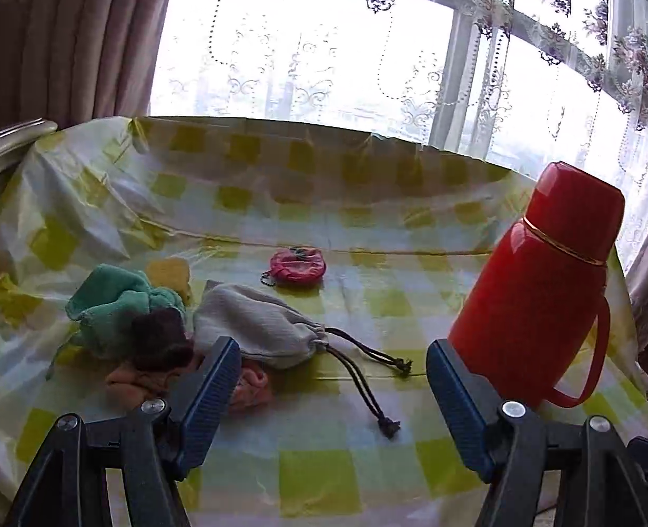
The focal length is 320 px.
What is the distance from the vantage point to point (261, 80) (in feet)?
1.94

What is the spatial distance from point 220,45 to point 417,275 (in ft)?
1.88

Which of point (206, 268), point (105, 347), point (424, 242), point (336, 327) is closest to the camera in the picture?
point (105, 347)

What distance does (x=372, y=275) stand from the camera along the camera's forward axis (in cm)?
45.1

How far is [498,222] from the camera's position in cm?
56.6

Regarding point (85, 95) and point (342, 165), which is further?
point (342, 165)

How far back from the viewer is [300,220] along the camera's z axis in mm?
544

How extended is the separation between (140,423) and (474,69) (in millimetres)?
821

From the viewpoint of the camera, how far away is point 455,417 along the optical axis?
0.08 m

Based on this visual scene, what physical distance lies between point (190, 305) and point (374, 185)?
0.42 metres

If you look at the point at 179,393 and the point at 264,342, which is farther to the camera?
the point at 264,342

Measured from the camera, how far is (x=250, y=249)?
46.7 centimetres

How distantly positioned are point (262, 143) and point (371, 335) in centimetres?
40.6

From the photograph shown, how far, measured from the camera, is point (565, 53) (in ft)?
1.76

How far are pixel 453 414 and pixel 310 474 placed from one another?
0.17 meters

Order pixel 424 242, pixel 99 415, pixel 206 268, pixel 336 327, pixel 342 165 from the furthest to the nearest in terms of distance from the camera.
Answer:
pixel 342 165
pixel 424 242
pixel 206 268
pixel 336 327
pixel 99 415

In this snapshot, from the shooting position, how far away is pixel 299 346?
260mm

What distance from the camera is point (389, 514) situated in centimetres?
17.5

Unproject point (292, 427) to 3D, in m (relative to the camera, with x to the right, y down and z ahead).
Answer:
(-0.025, 0.130, 0.235)

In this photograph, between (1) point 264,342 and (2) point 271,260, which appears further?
(2) point 271,260

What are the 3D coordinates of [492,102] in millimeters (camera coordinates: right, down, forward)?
(394, -377, 619)

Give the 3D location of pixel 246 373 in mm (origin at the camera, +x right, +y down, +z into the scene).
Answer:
(-59, 84, 233)

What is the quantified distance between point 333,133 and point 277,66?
198mm
